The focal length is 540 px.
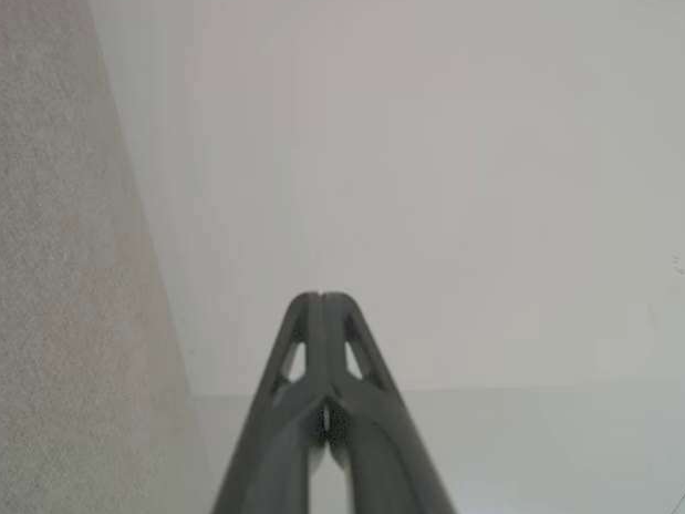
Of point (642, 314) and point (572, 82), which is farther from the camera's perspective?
point (642, 314)

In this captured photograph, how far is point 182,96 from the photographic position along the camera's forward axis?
0.564 m

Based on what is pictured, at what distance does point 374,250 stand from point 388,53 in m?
0.244

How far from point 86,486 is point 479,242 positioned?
0.490 m

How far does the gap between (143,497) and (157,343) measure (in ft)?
0.388

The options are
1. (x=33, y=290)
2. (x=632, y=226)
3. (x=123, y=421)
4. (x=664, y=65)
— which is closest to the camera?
(x=33, y=290)

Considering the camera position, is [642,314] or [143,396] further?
[642,314]

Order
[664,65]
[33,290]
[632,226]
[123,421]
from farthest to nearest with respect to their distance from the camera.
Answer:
[632,226]
[664,65]
[123,421]
[33,290]

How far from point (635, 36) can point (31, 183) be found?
50.4 cm

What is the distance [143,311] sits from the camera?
0.422m

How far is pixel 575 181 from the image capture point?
1.956 ft

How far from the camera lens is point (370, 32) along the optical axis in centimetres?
51.0

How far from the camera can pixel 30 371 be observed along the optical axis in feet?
0.817

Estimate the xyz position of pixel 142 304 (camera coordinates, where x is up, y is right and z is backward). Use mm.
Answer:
(-36, -157, -424)

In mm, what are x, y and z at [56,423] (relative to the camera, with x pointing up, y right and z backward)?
(-85, -145, -274)

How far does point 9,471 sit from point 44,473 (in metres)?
0.031

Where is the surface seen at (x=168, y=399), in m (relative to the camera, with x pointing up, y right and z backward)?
(-0.127, -0.156, -0.489)

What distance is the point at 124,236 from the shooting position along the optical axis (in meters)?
0.389

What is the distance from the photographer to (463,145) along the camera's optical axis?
57.9 centimetres

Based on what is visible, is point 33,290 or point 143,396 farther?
point 143,396

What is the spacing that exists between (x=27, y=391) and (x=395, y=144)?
0.431 metres

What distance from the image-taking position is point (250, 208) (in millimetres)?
651

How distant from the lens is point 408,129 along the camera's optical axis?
0.570 metres
